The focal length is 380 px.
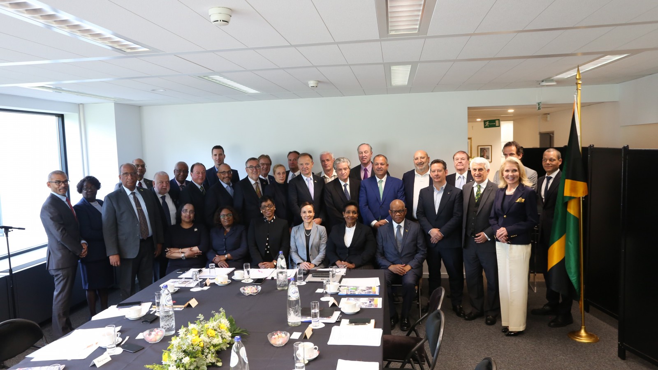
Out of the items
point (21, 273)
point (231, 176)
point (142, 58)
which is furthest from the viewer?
point (231, 176)

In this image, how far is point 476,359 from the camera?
3797mm

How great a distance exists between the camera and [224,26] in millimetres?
2965

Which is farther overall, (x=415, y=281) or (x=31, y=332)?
(x=415, y=281)

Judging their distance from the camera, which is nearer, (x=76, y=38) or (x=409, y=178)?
(x=76, y=38)

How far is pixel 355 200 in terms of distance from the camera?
5441 mm

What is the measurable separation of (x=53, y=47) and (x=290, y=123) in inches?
167

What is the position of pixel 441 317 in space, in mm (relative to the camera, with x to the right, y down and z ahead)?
(754, 896, 2592)

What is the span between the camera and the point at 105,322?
2879 mm

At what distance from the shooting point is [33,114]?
654cm

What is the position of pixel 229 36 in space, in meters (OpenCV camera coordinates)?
(-0.84, -1.25, 3.24)

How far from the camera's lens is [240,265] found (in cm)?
488

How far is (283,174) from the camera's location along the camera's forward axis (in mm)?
5879

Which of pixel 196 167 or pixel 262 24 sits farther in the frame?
pixel 196 167

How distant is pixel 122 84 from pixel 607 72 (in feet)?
22.4

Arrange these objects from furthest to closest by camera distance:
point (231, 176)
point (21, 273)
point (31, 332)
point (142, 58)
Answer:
point (231, 176) > point (21, 273) > point (142, 58) > point (31, 332)

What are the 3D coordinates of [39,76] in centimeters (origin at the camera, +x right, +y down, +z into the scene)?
(-347, -130, 461)

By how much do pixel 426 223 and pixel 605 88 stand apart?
4.40 meters

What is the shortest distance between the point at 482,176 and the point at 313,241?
7.13 feet

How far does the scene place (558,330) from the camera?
4391mm

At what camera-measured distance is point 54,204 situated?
4.39 metres

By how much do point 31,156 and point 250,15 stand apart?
582 cm

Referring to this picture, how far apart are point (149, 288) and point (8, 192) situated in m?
4.17
